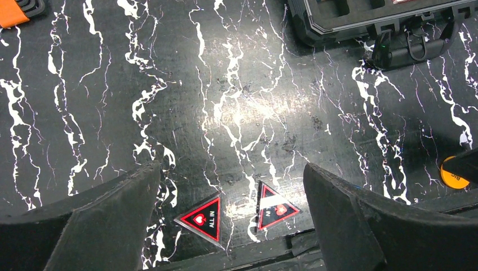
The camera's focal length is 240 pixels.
What depth would a depth sensor at the camera report for the case handle in centimetres? Return JSON. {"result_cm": 34.8}
Sideways move to line up with the case handle, please. Use centimetres. Return JSON. Positive means right. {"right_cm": 25.7}
